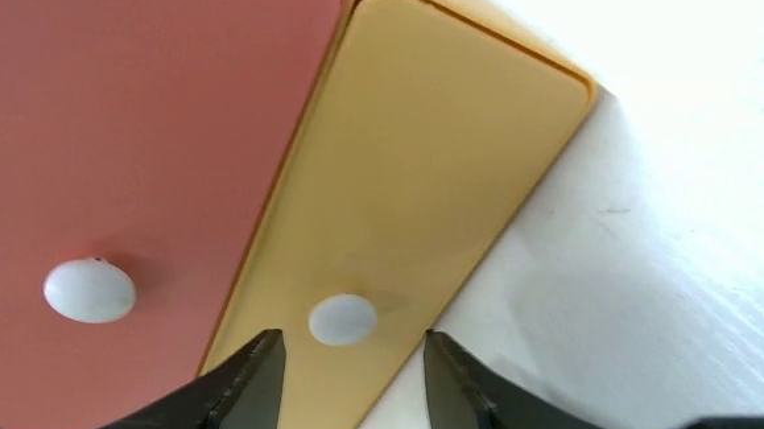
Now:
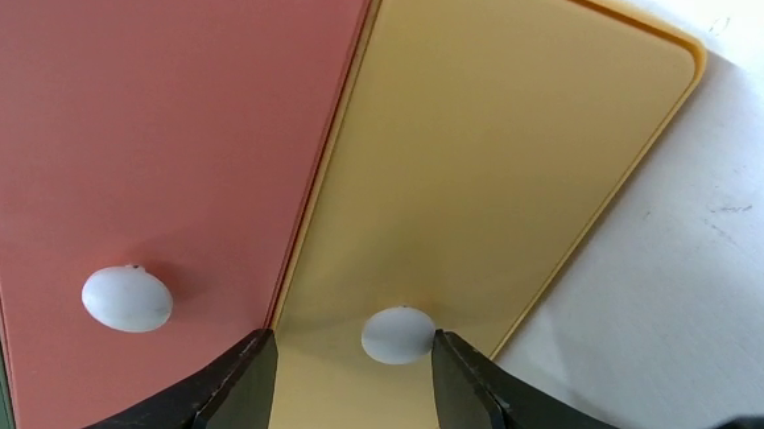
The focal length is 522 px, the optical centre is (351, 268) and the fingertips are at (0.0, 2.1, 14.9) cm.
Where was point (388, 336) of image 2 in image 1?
[333, 320]
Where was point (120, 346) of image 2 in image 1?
[80, 336]
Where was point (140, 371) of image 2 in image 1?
[95, 363]
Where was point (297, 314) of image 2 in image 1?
[248, 301]
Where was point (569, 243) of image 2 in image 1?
[489, 236]
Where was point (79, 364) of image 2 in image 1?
[32, 359]
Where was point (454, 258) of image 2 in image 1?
[395, 248]
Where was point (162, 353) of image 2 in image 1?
[120, 344]
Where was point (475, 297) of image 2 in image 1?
[411, 282]
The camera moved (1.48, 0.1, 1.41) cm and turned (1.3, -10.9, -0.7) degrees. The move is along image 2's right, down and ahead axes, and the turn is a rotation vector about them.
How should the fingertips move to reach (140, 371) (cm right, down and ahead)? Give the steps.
In image 1: (95, 363)
Lens distortion: small
Without the rotation = (95, 363) rotated by (-1.3, 10.9, 0.7) degrees = (207, 366)
Disparity in x = 207 - 140 = 67 px
Pixels from centre = 207 - 351 = -144 px
Depth = (focal length * move right - pixels from centre * move ahead) / disparity = (522 * 1.48 - (-144) * 1.41) / 67 = (772.56 - (-203.04)) / 67 = 975.6 / 67 = 14.6 cm
Right of the camera = (x - centre x) * depth / focal length = (140 - 351) * 14.6 / 522 = -5.9 cm
Down from the camera = (y - centre y) * depth / focal length = (371 - 268) * 14.6 / 522 = 2.9 cm
Offset = (right, down, depth) - fingertips = (-5.9, 2.9, 14.6) - (0.0, 2.1, 14.9) = (-5.9, 0.8, -0.3) cm
Between the fingers? no
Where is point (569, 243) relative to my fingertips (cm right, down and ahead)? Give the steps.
In image 1: (489, 236)
Lens distortion: small
Without the rotation = (489, 236) rotated by (-1.3, 10.9, 0.7) degrees = (602, 248)
Disparity in x = 602 - 569 = 33 px
Pixels from centre = 602 - 351 = 251 px
Depth = (focal length * move right - pixels from centre * move ahead) / disparity = (522 * 1.48 - 251 * 1.41) / 33 = (772.56 - 353.91) / 33 = 418.65 / 33 = 12.7 cm
Right of the camera = (x - centre x) * depth / focal length = (569 - 351) * 12.7 / 522 = 5.3 cm
Down from the camera = (y - centre y) * depth / focal length = (243 - 268) * 12.7 / 522 = -0.6 cm
Offset = (right, down, depth) - fingertips = (5.3, -0.6, 12.7) - (0.0, 2.1, 14.9) = (5.3, -2.7, -2.2) cm
Between the fingers? no
